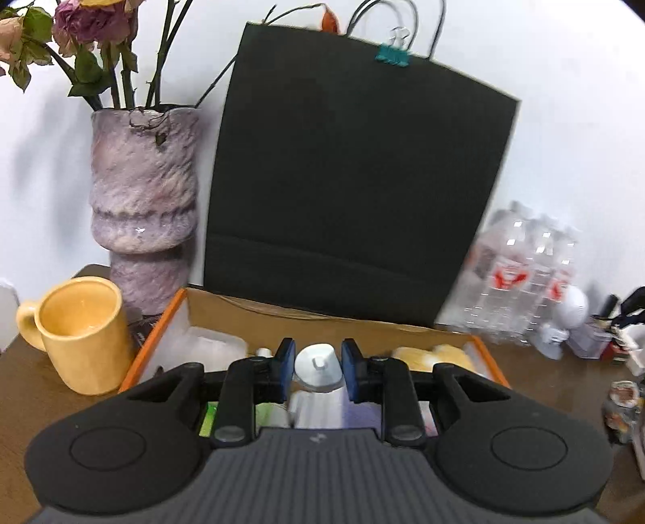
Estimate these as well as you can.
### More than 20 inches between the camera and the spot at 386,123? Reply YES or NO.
NO

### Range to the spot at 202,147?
12.3 inches

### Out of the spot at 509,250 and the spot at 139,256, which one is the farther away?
the spot at 509,250

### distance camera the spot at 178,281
13.4 inches

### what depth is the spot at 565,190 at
13.5 inches

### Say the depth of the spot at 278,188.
9.8 inches

